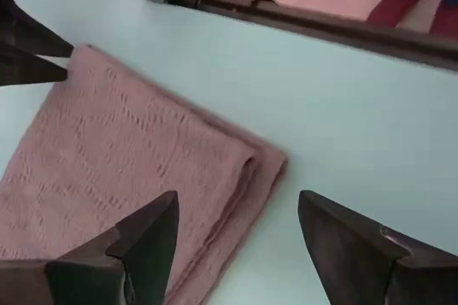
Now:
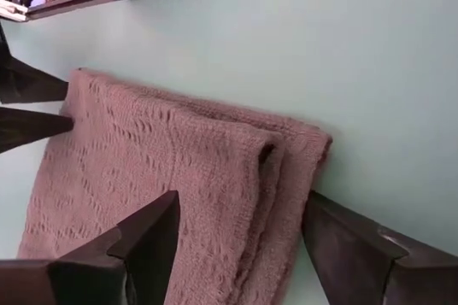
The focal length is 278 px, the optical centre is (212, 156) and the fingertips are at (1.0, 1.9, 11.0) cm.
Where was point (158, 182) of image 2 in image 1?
[155, 163]
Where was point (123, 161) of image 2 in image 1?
[124, 139]
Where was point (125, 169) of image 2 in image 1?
[124, 146]
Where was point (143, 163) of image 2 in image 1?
[144, 145]
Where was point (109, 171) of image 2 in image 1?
[108, 144]
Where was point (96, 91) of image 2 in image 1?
[113, 77]
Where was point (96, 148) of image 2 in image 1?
[96, 121]
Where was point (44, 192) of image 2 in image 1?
[32, 147]
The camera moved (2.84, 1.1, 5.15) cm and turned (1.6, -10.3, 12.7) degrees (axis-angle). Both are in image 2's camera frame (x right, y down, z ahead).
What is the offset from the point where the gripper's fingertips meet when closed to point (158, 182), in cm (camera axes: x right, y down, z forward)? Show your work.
In image 1: (155, 163)
Lens distortion: small
Without the rotation = (155, 163) rotated by (-1.6, 10.3, -12.7) degrees = (209, 177)
Disparity in x = 209 - 158 = 51 px
Pixels from centre = 209 - 212 = -3 px
Depth = (focal length * move right - pixels from centre * move ahead) / disparity = (278 * 2.84 - (-3) * 5.15) / 51 = (789.52 - (-15.45)) / 51 = 804.97 / 51 = 15.8 cm
Right of the camera = (x - centre x) * depth / focal length = (158 - 212) * 15.8 / 278 = -3.1 cm
Down from the camera = (y - centre y) * depth / focal length = (182 - 156) * 15.8 / 278 = 1.5 cm
Offset = (right, down, depth) - fingertips = (-3.1, 1.5, 15.8) - (1.0, 1.9, 11.0) = (-4.1, -0.4, 4.8) cm
If I closed now, would that point be between the fingertips? no
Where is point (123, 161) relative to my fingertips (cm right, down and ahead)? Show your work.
In image 1: (124, 139)
Lens distortion: small
Without the rotation = (124, 139) rotated by (-1.6, 10.3, -12.7) degrees = (176, 161)
Disparity in x = 176 - 123 = 53 px
Pixels from centre = 176 - 212 = -36 px
Depth = (focal length * move right - pixels from centre * move ahead) / disparity = (278 * 2.84 - (-36) * 5.15) / 53 = (789.52 - (-185.4)) / 53 = 974.92 / 53 = 18.4 cm
Right of the camera = (x - centre x) * depth / focal length = (123 - 212) * 18.4 / 278 = -5.9 cm
Down from the camera = (y - centre y) * depth / focal length = (161 - 156) * 18.4 / 278 = 0.3 cm
Offset = (right, down, depth) - fingertips = (-5.9, 0.3, 18.4) - (1.0, 1.9, 11.0) = (-6.9, -1.6, 7.4) cm
If I closed now, would that point be between the fingertips? no
